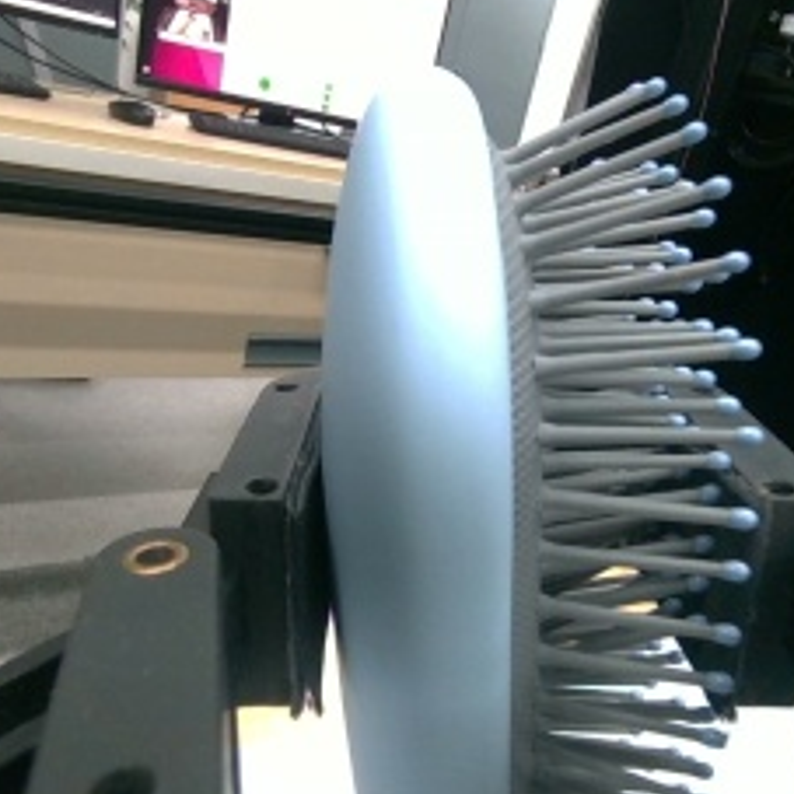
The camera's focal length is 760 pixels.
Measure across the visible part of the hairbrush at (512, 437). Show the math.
Physical size ≈ 5.0 cm
Opposite edges: (323, 437), (760, 437)
Size in the image = 760 - 323 = 437 px
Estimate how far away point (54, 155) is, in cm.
106.5
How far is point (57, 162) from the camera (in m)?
1.071
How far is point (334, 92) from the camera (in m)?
1.603
